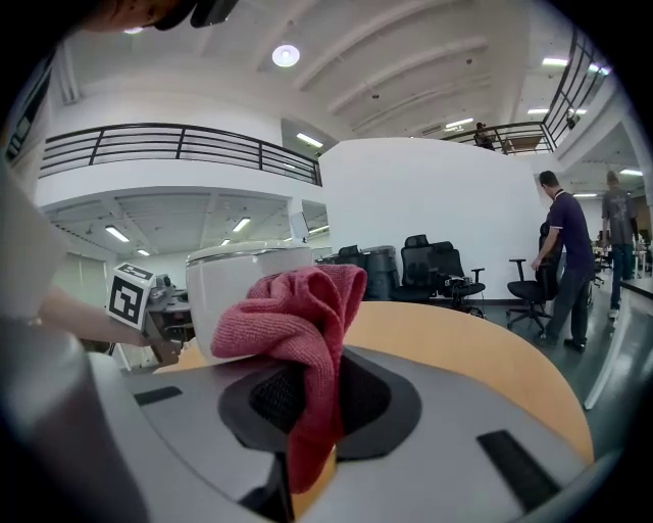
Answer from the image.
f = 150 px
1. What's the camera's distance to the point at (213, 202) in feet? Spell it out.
nine feet
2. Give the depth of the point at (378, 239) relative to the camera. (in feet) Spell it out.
ten feet
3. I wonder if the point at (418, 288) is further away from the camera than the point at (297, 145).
no
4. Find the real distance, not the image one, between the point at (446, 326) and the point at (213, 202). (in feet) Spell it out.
thirteen feet
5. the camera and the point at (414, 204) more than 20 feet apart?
no
